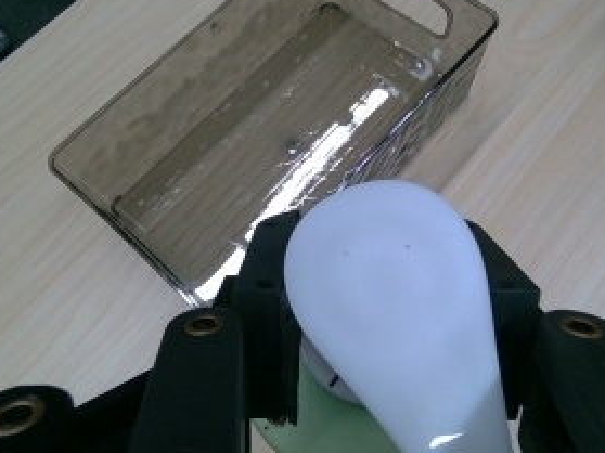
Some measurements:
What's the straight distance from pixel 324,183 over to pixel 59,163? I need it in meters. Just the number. 0.18
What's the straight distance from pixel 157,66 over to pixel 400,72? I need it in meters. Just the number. 0.19
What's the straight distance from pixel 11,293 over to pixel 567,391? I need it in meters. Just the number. 0.38
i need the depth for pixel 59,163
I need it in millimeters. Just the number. 298
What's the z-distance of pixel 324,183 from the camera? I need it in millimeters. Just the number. 352
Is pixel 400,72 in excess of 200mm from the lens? Yes
